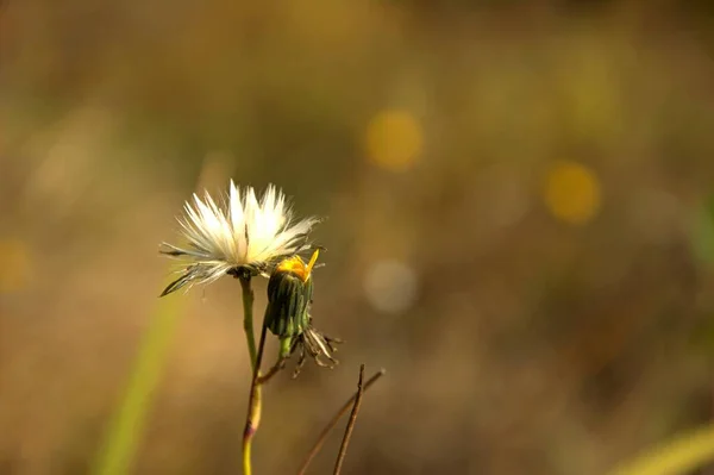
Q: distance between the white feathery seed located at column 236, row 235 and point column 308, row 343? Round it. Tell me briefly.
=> ~2cm
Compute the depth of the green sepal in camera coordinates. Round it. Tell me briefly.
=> Roughly 16cm from the viewpoint.
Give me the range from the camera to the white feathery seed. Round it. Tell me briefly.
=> Close to 17cm.
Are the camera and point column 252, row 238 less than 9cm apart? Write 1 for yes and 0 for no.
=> 0
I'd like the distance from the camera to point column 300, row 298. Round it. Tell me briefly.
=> I'd estimate 16cm.
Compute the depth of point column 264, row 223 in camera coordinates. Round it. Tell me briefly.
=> It's about 17cm away.
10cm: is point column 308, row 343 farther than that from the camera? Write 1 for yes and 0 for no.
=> 1
